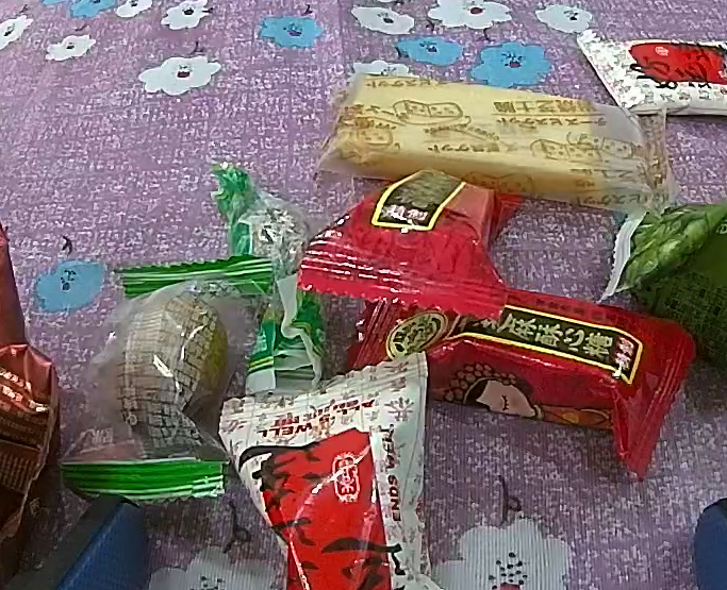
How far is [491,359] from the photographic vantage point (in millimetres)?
115

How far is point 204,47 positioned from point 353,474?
16.9 centimetres

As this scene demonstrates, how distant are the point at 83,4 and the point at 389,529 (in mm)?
256

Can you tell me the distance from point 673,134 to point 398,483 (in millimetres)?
135

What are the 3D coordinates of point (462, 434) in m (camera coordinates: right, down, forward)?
(0.019, 0.027, 0.121)

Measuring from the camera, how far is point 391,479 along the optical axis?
98 millimetres

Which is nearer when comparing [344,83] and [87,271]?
[87,271]

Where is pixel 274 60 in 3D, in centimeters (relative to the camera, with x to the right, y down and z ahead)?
(-3.0, -7.6, 20.2)

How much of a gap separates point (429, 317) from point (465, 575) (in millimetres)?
46

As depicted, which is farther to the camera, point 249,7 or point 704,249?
point 249,7

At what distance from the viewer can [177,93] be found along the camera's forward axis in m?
0.196

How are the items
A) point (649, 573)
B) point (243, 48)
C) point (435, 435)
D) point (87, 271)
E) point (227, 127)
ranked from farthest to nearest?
point (243, 48), point (227, 127), point (87, 271), point (435, 435), point (649, 573)

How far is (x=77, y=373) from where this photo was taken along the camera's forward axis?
0.445 feet

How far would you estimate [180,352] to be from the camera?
11.3 cm

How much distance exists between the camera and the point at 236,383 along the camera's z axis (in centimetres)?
12.4

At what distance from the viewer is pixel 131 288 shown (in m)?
0.138

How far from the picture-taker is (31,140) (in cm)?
19.0

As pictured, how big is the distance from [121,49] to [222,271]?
0.461 feet

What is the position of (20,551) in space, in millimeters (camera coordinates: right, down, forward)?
(-67, 48, 107)

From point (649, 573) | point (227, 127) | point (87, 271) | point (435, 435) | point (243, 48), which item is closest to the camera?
point (649, 573)

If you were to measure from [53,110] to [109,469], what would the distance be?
14.1cm

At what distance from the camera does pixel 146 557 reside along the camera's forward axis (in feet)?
0.360

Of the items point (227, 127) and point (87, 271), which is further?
point (227, 127)
